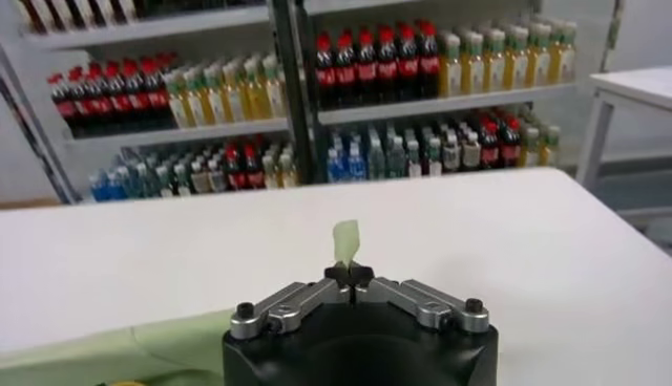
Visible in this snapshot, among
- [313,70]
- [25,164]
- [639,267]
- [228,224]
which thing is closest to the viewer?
[639,267]

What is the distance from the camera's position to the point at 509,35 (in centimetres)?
113.9

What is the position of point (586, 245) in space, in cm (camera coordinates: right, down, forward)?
(27.4, 5.4, 38.3)

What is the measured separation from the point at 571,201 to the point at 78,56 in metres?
1.81

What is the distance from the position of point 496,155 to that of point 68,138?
1621 millimetres

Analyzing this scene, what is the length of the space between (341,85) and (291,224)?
0.85 meters

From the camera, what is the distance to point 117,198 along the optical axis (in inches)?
55.22

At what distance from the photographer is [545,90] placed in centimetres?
116.1

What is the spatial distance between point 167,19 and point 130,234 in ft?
2.98

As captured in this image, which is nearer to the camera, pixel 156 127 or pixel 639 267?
pixel 639 267

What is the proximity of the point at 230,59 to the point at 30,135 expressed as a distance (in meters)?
0.76

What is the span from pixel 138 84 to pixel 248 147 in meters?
0.44

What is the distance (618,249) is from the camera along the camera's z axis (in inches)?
14.72

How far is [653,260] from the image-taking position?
354 millimetres

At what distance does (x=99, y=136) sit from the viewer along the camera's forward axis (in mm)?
1299

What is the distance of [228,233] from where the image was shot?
19.00 inches

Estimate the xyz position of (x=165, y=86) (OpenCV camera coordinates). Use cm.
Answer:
(-62.7, -39.8, 124.3)

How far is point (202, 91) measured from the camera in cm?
124.5

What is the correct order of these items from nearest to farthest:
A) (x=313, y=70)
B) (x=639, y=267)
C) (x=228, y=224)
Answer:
(x=639, y=267) < (x=228, y=224) < (x=313, y=70)

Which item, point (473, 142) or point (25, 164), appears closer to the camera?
point (473, 142)

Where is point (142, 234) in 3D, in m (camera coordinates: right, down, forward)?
(-0.288, 0.054, 0.503)

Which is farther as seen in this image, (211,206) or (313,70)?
(313,70)

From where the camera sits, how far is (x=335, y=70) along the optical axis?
119.4cm
